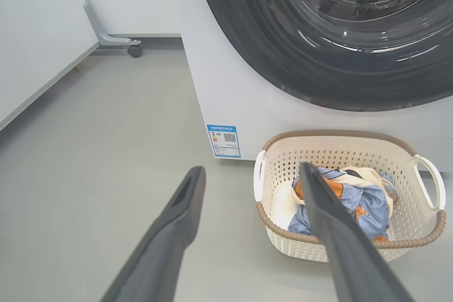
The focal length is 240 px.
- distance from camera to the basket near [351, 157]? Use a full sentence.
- Looking through the camera, the basket near [351, 157] is about 20.1 in away.
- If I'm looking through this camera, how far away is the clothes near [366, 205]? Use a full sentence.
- The clothes near [366, 205] has a depth from the camera of 16.7 in.
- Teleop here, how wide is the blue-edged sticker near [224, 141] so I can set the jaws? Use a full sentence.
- Width-wise, the blue-edged sticker near [224, 141] comes in at 2.6 in.
